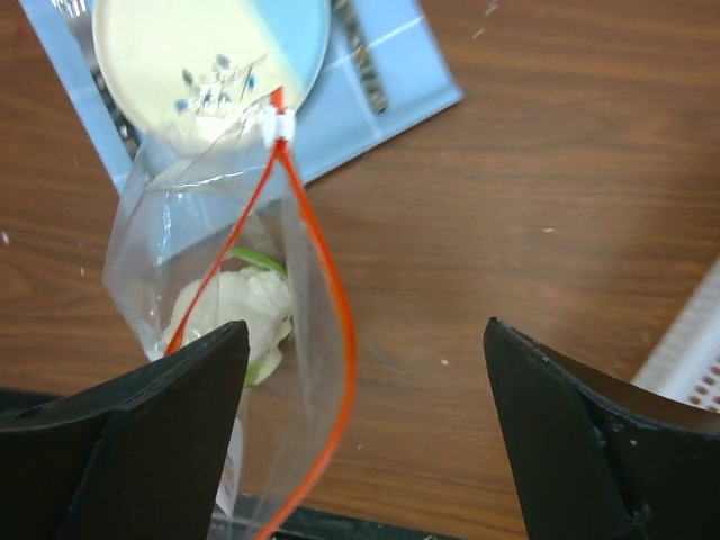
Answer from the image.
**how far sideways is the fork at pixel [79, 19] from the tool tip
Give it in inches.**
left by 9.9in

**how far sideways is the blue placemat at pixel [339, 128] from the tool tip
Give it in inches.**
left by 0.9in

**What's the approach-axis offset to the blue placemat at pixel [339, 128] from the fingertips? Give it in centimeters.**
24.8cm

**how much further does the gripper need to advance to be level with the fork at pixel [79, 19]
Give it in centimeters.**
33.6cm

